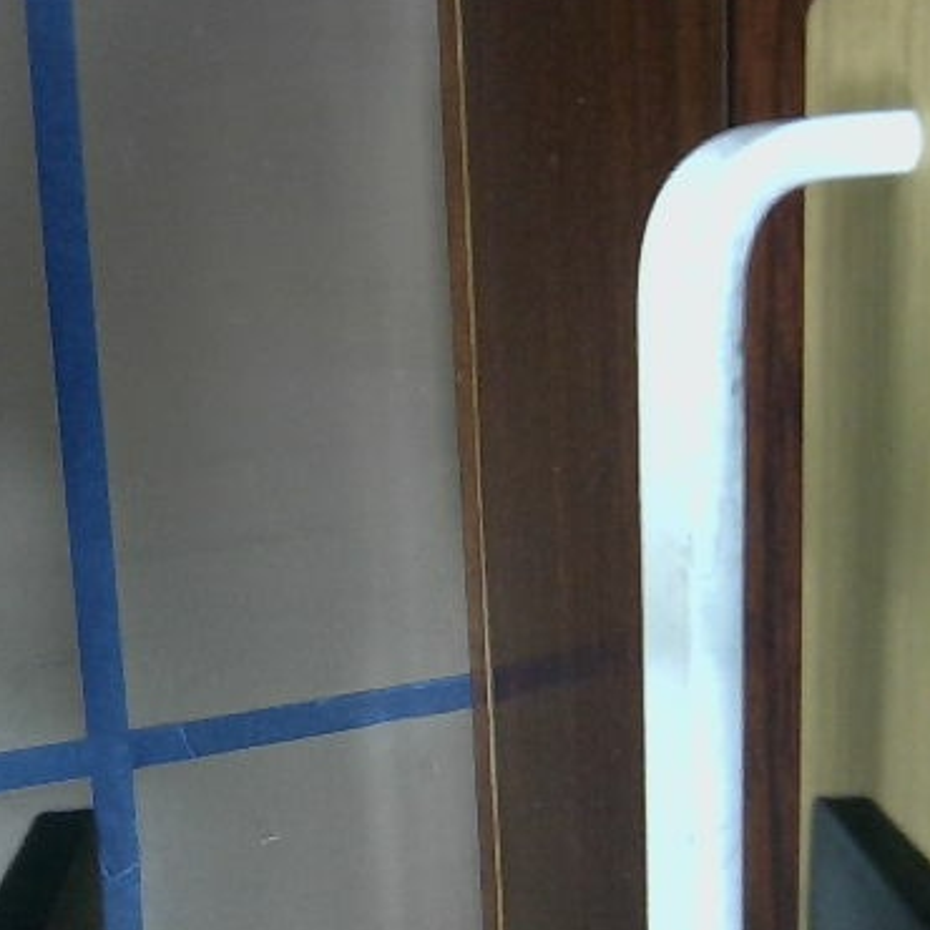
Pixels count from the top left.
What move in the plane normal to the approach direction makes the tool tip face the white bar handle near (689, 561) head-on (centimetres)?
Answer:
right 2.8 / up 4.1
